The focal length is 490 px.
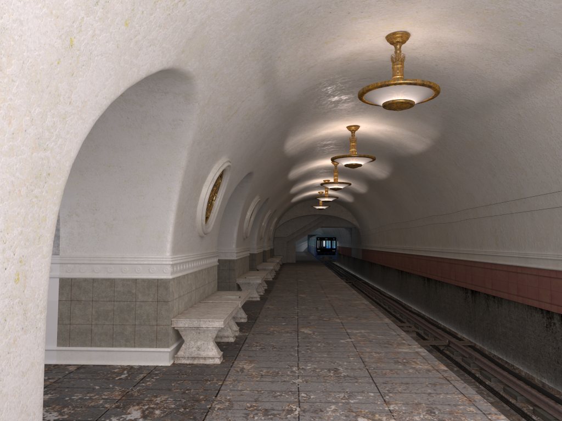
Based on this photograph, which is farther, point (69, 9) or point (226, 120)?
point (226, 120)

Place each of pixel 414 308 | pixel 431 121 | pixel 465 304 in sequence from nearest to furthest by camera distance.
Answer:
pixel 431 121
pixel 465 304
pixel 414 308

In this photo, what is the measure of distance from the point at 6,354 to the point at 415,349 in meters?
5.15

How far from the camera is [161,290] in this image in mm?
5552

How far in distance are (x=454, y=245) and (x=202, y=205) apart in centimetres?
828

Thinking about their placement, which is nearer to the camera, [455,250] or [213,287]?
[213,287]

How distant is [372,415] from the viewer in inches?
155

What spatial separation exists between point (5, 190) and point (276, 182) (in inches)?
494

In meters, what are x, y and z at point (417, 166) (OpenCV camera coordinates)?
(3.53, -1.14, 12.61)

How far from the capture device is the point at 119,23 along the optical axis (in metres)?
2.84

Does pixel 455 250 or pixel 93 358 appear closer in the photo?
pixel 93 358

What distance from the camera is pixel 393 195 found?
17300 millimetres

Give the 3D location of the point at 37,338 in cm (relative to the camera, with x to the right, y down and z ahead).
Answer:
(-137, 72, 273)

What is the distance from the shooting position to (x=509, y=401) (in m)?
7.60

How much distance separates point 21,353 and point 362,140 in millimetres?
10762

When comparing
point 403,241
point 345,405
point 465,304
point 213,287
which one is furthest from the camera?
point 403,241

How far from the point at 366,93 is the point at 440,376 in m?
3.37

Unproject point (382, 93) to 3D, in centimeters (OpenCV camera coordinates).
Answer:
(123, -142, 588)

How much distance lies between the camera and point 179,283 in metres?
6.01

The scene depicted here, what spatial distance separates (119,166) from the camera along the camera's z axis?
17.8 ft

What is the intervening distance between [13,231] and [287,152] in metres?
9.42

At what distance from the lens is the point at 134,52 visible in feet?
10.4

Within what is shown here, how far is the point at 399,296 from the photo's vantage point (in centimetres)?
1995
